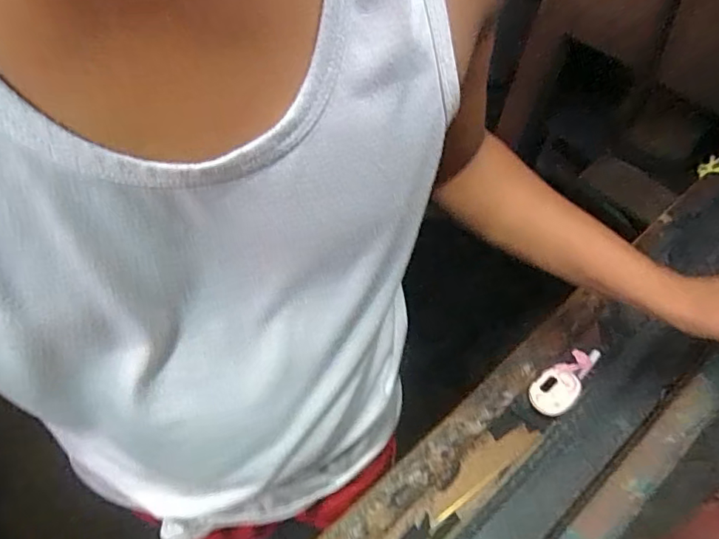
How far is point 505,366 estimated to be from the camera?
546mm

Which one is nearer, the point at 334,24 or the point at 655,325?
the point at 334,24

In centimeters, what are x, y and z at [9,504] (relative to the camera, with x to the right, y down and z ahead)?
(-83.5, 56.2, 117.8)

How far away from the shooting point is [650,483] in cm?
41.3

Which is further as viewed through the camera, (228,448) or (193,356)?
(228,448)

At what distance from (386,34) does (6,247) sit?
17.5 centimetres

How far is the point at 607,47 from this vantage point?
44.77 inches

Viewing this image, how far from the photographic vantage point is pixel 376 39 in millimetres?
210

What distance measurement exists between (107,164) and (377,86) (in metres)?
0.116

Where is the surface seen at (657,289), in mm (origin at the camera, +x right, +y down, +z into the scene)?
(239, 16, 415)

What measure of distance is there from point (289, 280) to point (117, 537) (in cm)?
132.9

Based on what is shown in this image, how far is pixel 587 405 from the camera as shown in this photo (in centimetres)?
53.2

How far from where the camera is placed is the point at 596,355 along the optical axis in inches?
23.09

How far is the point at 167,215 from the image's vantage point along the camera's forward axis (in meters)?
0.218

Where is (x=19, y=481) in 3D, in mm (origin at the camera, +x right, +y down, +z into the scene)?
(-851, 531, 1235)

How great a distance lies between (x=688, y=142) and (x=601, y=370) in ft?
2.524

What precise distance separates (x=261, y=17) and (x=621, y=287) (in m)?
0.373

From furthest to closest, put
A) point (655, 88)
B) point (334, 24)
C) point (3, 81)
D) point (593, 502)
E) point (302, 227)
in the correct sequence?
point (655, 88)
point (593, 502)
point (302, 227)
point (334, 24)
point (3, 81)

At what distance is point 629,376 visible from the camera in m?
0.549

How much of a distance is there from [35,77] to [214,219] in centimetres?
8.7

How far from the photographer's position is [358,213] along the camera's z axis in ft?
0.854

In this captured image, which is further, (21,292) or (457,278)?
(457,278)

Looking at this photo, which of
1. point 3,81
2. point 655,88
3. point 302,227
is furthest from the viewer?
point 655,88
